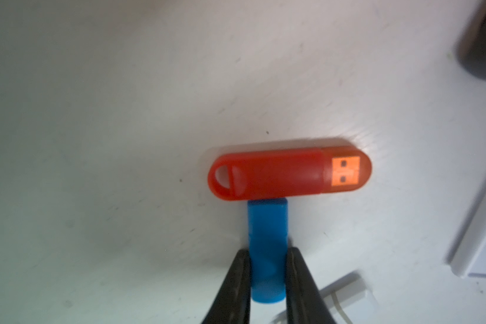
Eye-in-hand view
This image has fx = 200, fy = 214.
The blue usb flash drive located at (268, 230): how wide? 1.6 cm
need distance the red drive located at (284, 171) to the blue usb flash drive located at (268, 230) 2.6 cm
